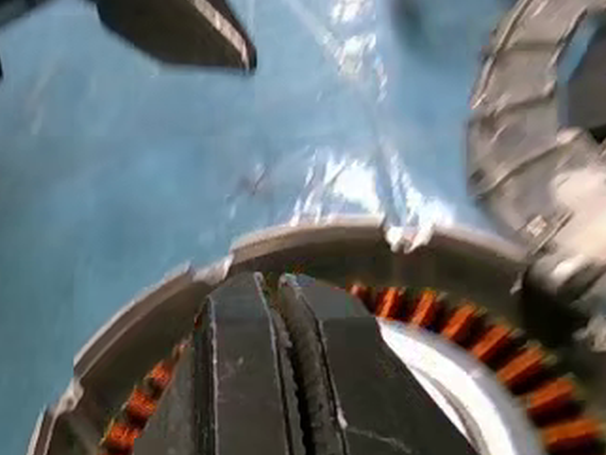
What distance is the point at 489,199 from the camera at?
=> 5.3 inches
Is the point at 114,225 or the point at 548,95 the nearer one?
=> the point at 548,95
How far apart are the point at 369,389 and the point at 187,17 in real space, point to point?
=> 4.3 inches
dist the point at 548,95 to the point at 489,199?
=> 0.9 inches
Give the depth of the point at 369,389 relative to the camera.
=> 2.9 inches
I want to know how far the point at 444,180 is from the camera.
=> 7.3 inches
